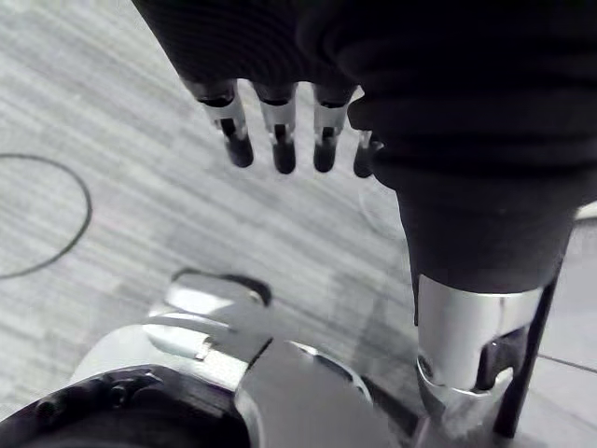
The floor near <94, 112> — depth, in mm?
542 millimeters

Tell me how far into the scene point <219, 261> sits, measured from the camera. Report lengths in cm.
59.4 centimeters

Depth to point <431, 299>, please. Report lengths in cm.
7.6 centimeters

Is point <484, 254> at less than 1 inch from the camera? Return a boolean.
false

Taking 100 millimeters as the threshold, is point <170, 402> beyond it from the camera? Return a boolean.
true

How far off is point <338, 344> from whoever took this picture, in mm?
659 millimeters

